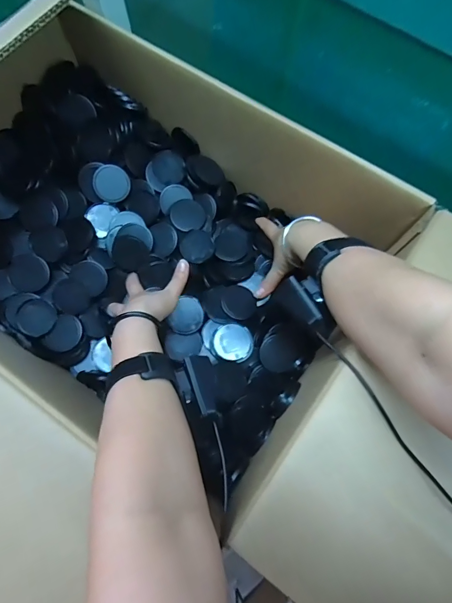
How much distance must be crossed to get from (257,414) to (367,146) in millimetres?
843

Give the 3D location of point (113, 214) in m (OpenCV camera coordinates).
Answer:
(-0.163, -0.126, 0.521)

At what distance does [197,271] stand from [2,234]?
0.902ft

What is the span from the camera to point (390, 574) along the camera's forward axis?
276 millimetres

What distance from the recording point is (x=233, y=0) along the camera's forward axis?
88.1 cm

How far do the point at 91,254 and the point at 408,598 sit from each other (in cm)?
50.3

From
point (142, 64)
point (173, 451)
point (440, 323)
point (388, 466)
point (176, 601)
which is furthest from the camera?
point (142, 64)

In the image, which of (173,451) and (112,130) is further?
(112,130)

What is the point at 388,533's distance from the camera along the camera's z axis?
0.282m

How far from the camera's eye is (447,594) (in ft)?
0.882

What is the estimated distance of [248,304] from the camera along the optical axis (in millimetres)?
501

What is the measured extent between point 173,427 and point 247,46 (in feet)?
3.345

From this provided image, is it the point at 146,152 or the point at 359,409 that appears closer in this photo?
the point at 359,409

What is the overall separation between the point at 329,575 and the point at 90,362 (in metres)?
0.365

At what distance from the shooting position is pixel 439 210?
0.380m

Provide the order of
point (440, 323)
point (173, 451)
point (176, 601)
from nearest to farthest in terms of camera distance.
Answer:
point (176, 601)
point (440, 323)
point (173, 451)

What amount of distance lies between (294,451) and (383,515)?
0.083 meters

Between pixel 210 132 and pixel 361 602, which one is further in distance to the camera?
pixel 210 132

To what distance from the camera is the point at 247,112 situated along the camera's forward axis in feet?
1.426

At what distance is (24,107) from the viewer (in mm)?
535

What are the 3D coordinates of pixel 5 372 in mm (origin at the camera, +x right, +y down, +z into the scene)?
(-198, 63, 322)

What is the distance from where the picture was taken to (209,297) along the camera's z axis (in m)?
0.493

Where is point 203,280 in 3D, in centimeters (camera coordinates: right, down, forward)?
(-3.3, -3.0, 51.8)
